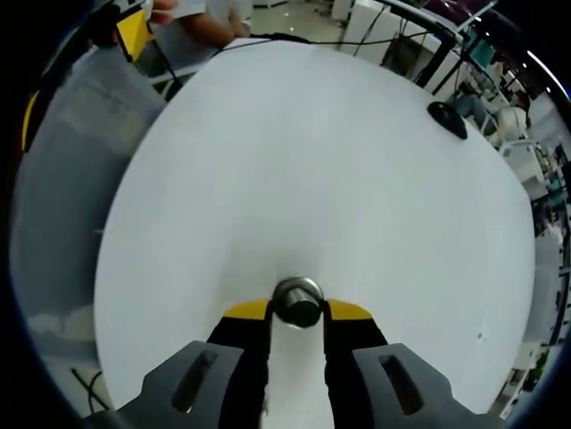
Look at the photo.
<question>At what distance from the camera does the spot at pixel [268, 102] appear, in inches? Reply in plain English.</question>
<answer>From the viewpoint of this photo, the spot at pixel [268, 102] is 8 in away.</answer>
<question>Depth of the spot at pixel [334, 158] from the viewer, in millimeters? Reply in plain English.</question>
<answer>The camera is separated from the spot at pixel [334, 158] by 189 mm.</answer>
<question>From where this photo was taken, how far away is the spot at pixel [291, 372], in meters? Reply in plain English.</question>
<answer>The distance between the lens and the spot at pixel [291, 372] is 0.13 m.</answer>
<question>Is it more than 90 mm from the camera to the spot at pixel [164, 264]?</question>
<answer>yes</answer>
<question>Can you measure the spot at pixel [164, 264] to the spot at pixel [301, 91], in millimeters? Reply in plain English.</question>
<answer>The vector from the spot at pixel [164, 264] to the spot at pixel [301, 91] has a length of 263 mm.</answer>
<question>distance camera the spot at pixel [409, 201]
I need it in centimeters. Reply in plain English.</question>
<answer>The spot at pixel [409, 201] sits 19 cm from the camera.</answer>
